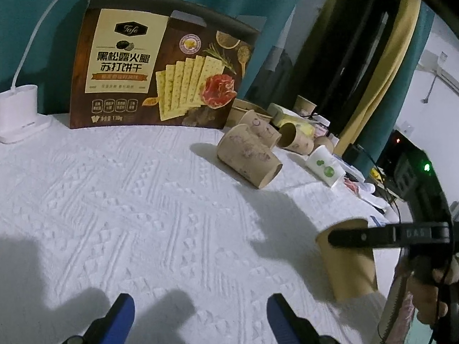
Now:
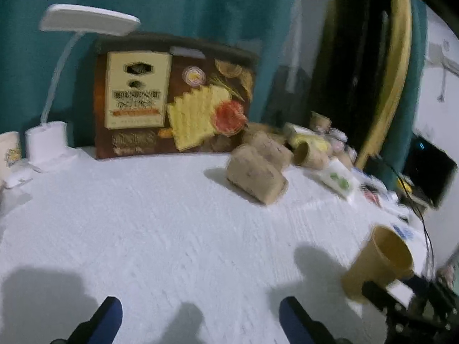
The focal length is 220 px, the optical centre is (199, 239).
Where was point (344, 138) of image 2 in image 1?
[327, 125]
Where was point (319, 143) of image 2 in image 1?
[305, 128]
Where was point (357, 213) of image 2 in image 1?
[341, 201]
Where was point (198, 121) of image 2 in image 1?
[186, 91]
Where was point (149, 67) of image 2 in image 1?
[143, 28]
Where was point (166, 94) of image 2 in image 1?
[156, 59]
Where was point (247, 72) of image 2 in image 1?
[246, 47]
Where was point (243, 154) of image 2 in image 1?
[238, 132]
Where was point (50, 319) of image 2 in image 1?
[35, 339]
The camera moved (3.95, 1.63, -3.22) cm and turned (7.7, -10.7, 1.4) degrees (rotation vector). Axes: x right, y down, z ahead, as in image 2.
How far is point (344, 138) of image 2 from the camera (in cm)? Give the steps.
Same point in image 1: (327, 125)
Lens distortion: too large to triangulate
Depth by eye ≈ 56.7 cm
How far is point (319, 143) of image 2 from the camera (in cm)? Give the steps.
Same point in image 1: (305, 128)
Lens distortion: too large to triangulate
Depth by eye ≈ 51.0 cm
